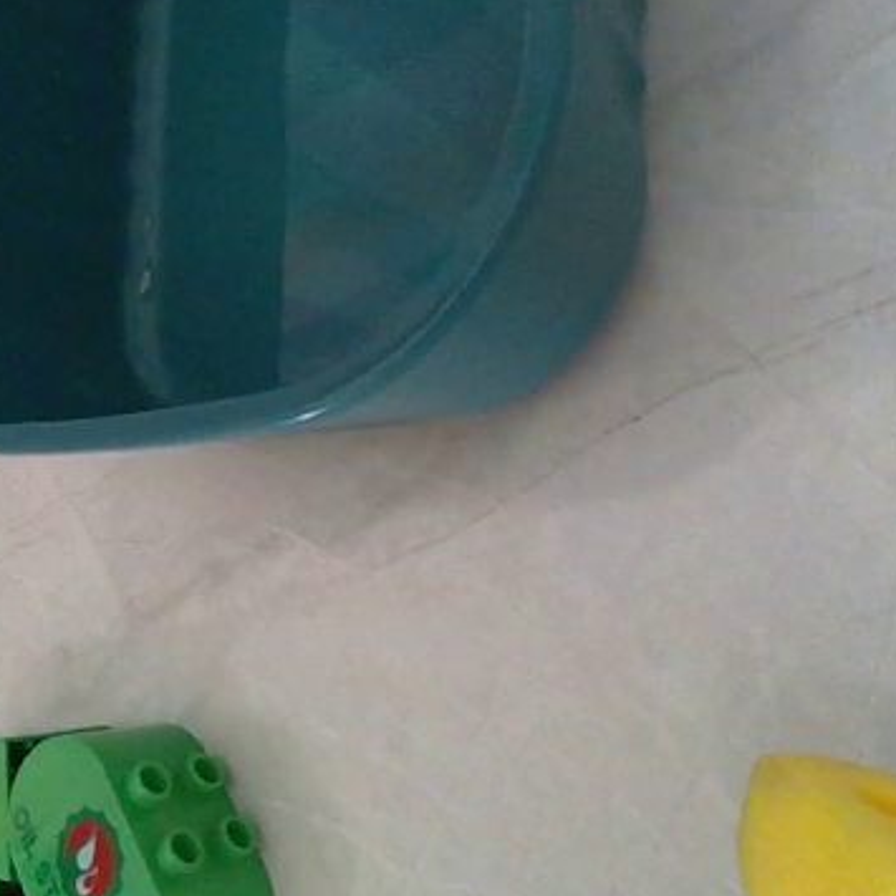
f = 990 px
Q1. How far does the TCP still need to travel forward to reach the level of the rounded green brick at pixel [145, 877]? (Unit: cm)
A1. 7.1

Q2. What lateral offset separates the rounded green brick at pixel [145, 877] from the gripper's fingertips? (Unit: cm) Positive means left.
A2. 4.0

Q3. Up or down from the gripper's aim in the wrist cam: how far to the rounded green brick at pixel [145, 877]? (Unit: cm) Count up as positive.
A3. -9.4

